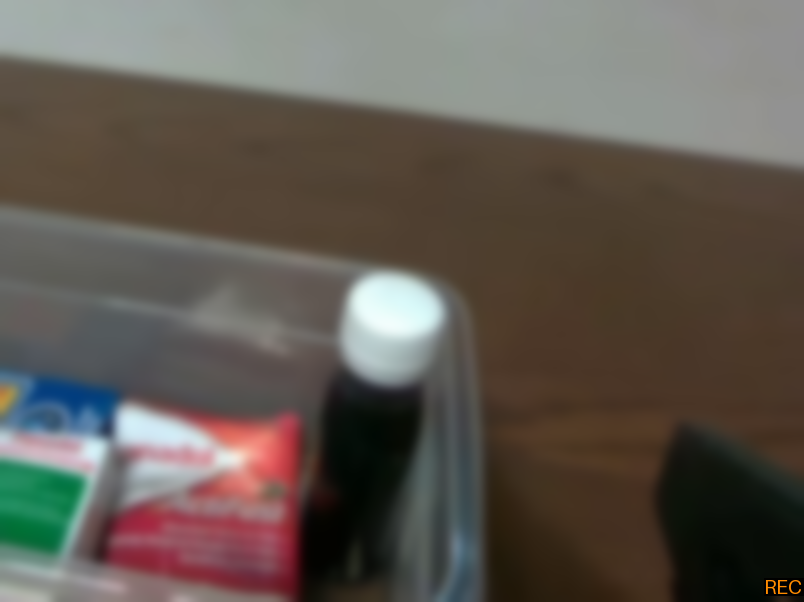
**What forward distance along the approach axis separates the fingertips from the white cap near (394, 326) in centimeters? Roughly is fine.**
10 centimeters

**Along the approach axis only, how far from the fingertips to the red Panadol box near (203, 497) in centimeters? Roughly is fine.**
10 centimeters

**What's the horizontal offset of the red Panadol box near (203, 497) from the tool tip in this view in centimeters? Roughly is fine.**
left: 3 centimeters

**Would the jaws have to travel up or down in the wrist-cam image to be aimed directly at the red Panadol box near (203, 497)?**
down

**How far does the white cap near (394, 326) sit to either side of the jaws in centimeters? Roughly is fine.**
right: 3 centimeters

